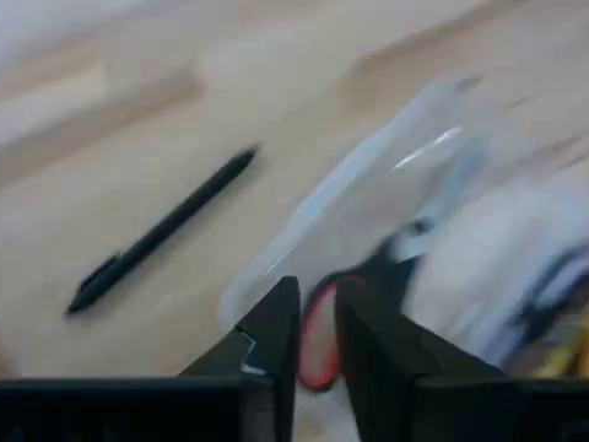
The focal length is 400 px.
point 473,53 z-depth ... 0.299 metres.
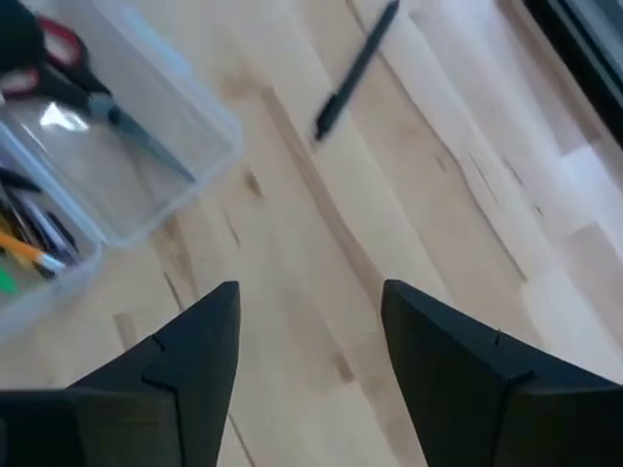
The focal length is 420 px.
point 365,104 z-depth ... 0.335 metres.
